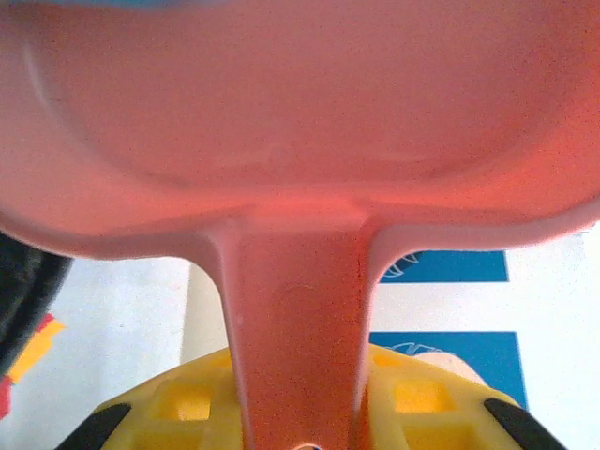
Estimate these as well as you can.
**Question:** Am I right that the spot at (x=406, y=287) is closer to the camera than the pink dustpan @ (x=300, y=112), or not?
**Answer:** nope

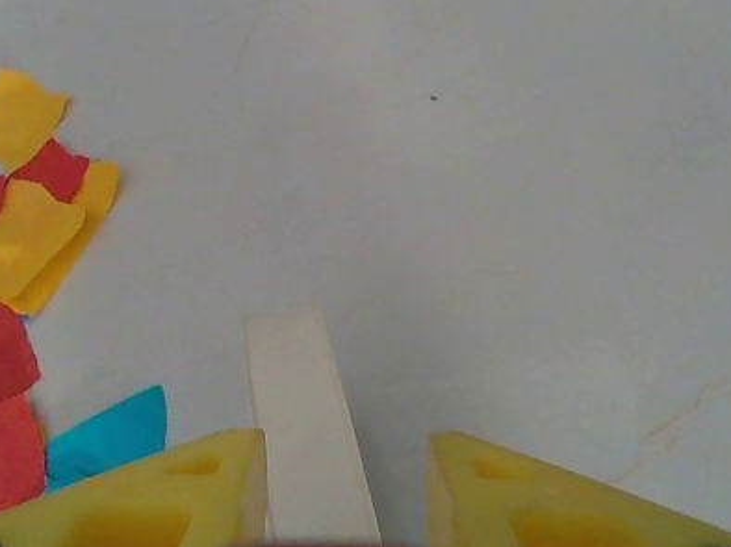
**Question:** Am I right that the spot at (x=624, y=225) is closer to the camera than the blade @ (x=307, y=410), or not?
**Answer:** nope

